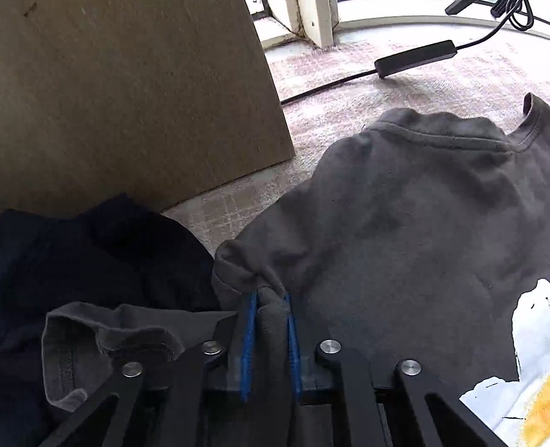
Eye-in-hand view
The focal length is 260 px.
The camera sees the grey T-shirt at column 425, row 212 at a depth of 0.112 m.
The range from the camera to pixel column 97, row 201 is 0.111 m.
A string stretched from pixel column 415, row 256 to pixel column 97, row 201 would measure 0.156 m.
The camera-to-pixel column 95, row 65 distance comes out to 0.065 m.
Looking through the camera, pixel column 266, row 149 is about 0.125 m away.
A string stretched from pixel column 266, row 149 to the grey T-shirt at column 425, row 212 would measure 0.084 m.
